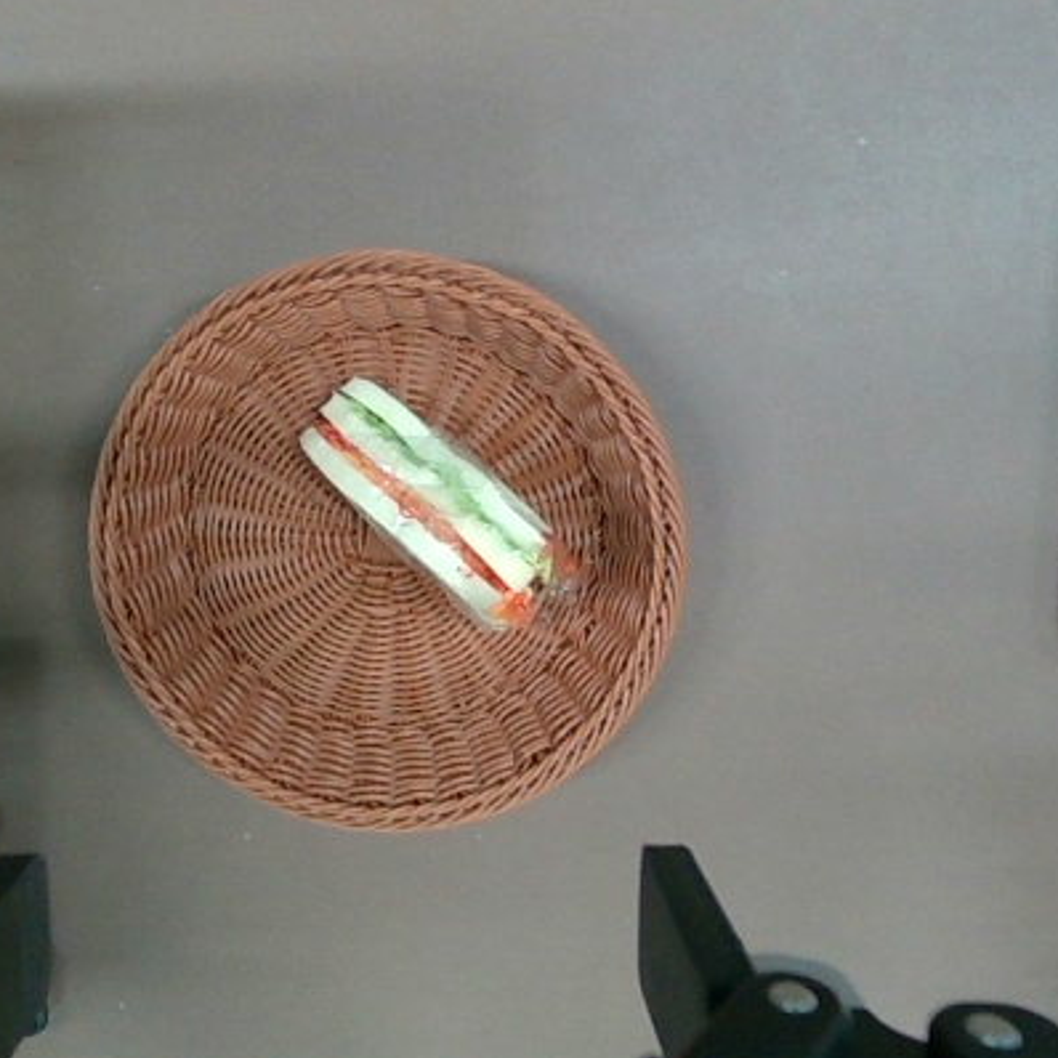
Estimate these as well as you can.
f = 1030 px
Were the round reddish-brown basket at (243, 620) and the sandwich placed side by side, the wider one would be the round reddish-brown basket.
In order to be centred horizontally, the round reddish-brown basket at (243, 620) would have to be shifted to the right.
Moving the round reddish-brown basket at (243, 620) over to the sandwich requires a horizontal shift in the frame to the right.
